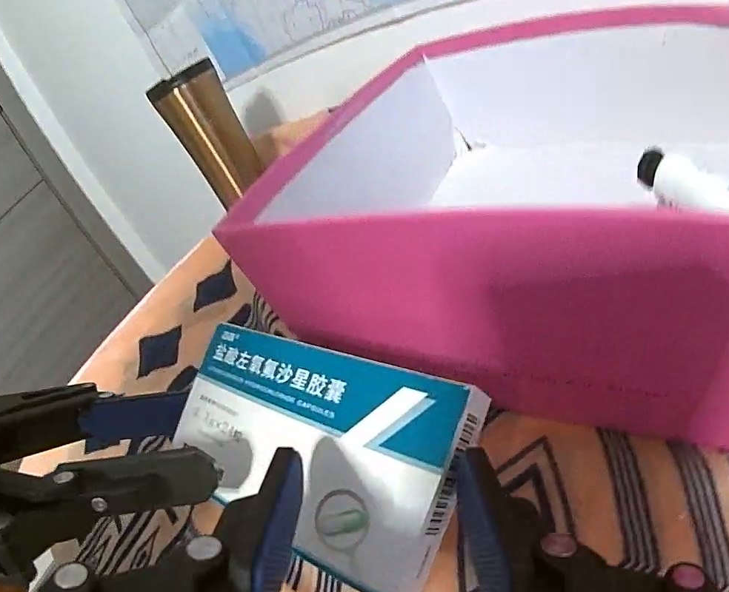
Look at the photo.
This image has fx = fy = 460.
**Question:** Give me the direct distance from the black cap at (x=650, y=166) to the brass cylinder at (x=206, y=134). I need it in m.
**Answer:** 0.449m

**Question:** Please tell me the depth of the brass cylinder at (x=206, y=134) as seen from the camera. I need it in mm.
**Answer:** 471mm

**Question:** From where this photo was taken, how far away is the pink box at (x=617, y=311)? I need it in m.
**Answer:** 0.114m

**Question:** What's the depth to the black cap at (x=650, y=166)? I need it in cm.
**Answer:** 15.5cm

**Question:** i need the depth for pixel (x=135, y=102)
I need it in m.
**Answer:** 0.784m

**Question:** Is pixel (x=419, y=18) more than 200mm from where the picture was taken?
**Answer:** Yep

